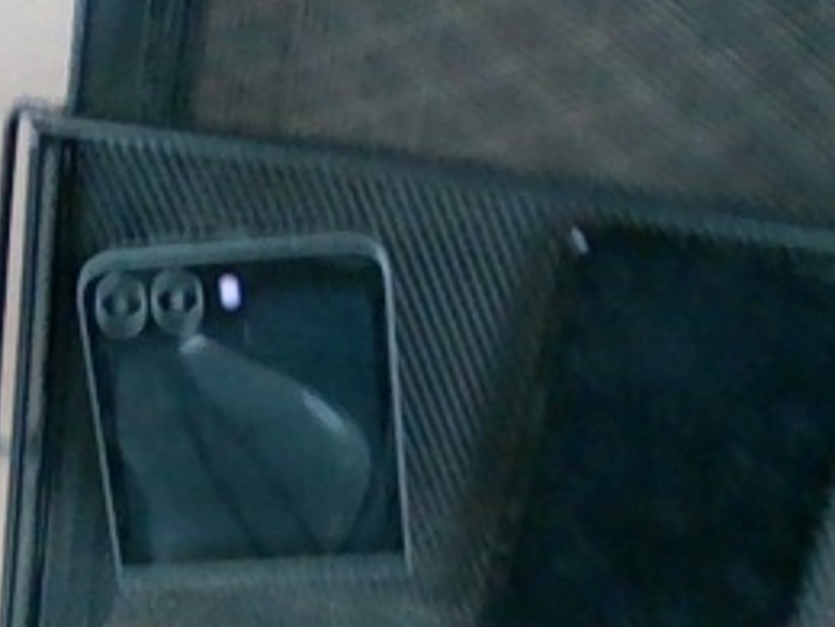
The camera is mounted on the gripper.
Operator: From where this photo was taken, how far away is the small black squarish phone at (245, 381)? Round it.
Robot: Roughly 30 cm.
Operator: Width across the small black squarish phone at (245, 381), please. Round it.
Robot: Roughly 7 cm.
